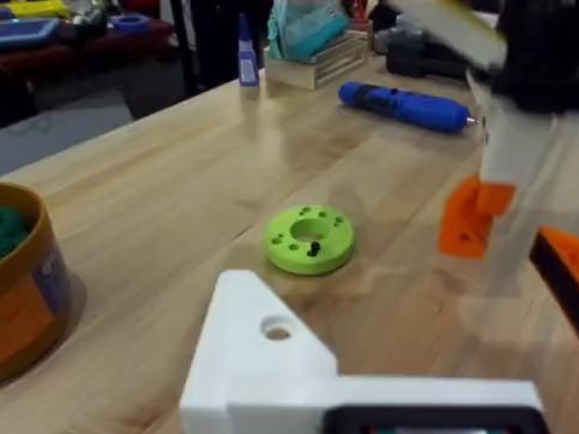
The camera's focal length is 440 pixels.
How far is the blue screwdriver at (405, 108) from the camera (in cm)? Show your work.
True size ≈ 4.4 cm
Edges: (403, 122), (409, 92)
Size in pixels = sqrt((409 - 403)^2 + (122 - 92)^2) = 31 px
Depth = focal length * true size / size in pixels = 440 * 4.4 / 31 = 62.5 cm
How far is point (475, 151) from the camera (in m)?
0.606
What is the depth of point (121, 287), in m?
0.395
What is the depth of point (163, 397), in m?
0.311
